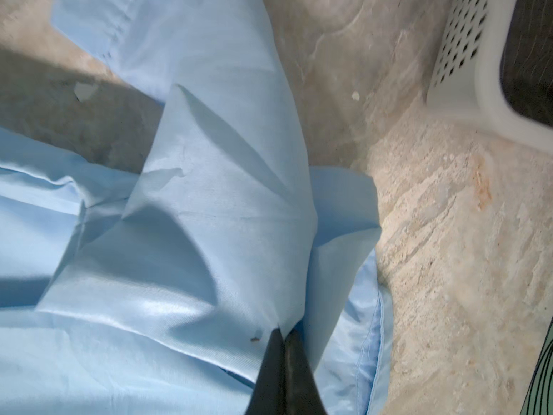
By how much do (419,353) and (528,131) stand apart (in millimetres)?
247

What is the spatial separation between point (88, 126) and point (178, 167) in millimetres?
145

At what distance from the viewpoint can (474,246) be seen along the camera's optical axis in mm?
269

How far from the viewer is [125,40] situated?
198 millimetres

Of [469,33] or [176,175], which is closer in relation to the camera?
[176,175]

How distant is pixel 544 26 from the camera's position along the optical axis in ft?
0.627

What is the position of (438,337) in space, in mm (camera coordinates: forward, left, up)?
(281, -192, -144)

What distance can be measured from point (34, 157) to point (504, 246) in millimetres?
461

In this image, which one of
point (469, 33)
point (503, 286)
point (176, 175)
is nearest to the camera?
point (176, 175)

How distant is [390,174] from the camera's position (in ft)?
0.815

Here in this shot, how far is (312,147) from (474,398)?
0.358 metres

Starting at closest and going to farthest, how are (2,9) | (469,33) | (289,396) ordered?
1. (289,396)
2. (469,33)
3. (2,9)

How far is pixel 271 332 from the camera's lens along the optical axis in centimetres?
9.0

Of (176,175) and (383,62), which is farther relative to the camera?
(383,62)

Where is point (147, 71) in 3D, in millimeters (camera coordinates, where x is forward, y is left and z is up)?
(202, 107, 106)

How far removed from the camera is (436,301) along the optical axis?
0.274m

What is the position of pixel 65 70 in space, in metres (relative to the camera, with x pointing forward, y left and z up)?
(0.209, 0.180, 0.110)

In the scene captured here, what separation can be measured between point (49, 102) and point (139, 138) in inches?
2.99

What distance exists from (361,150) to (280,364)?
0.213m

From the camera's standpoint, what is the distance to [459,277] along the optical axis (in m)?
0.273

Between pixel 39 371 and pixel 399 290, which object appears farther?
pixel 399 290

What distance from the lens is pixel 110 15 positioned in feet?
0.642

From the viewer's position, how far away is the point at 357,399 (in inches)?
10.48
